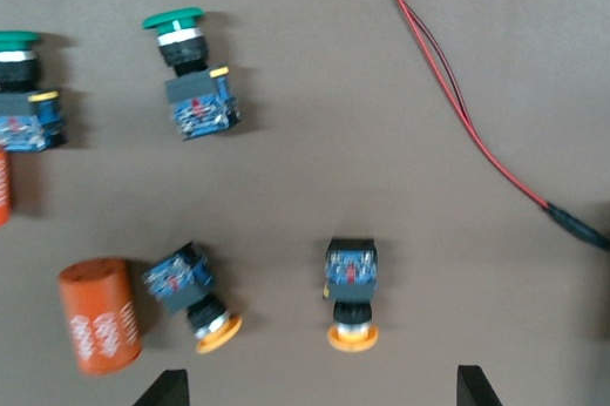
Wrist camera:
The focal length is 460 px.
Which side should the orange cylinder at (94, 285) be moved toward, right or left in this photo, to come in line with the gripper?
Answer:
right
Name the horizontal side of the gripper, as seen in the picture, where the green-capped button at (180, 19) is.
Answer:
left
What's the vertical direction in the image for the gripper to approach the green-capped button?
Answer:
up
in the photo, does the orange cylinder have to go down or up to get to the green-capped button?
Answer:
up
